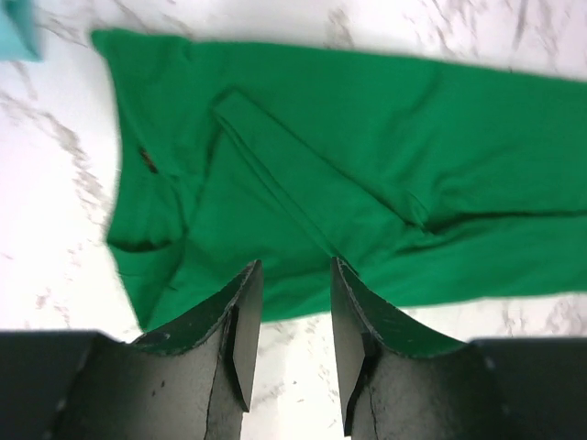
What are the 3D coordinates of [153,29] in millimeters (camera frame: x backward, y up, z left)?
(-221, 119, 90)

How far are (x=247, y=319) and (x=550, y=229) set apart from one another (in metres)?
0.370

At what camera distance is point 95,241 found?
254 mm

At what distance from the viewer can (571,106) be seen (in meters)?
0.317

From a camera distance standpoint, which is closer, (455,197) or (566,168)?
(455,197)

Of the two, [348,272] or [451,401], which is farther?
[348,272]

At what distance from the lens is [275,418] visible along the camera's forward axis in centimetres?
35.4

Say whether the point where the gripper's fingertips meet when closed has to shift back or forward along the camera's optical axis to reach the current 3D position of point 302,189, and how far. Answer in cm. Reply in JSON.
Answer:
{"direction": "forward", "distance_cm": 12.3}

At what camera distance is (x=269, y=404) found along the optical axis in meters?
0.346

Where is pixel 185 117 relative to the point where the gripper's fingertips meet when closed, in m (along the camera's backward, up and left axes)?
(-0.078, 0.085, 0.070)

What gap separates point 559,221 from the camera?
356 mm

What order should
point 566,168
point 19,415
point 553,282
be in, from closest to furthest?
point 19,415 → point 566,168 → point 553,282

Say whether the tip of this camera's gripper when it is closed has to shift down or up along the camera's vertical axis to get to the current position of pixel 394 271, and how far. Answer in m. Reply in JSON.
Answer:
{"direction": "down", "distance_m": 0.024}

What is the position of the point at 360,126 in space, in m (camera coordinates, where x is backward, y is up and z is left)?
(-0.269, 0.072, -0.047)

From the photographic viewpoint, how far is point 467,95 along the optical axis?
0.283 meters

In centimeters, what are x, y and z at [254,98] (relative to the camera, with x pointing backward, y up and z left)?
(-24.2, 8.3, 3.0)

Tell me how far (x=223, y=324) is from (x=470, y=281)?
13.10 inches

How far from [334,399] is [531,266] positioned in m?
0.245

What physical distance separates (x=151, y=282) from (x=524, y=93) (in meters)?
0.336

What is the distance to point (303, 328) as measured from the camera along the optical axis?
32.5 centimetres

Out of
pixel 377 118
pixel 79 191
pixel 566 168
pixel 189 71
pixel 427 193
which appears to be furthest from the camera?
pixel 566 168

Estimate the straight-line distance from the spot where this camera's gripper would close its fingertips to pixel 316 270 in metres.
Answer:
0.150

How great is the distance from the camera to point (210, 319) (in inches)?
3.31

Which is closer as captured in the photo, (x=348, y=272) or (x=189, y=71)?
(x=348, y=272)

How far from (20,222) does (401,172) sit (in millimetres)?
276

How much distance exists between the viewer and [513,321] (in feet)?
1.295

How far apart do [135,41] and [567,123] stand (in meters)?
0.356
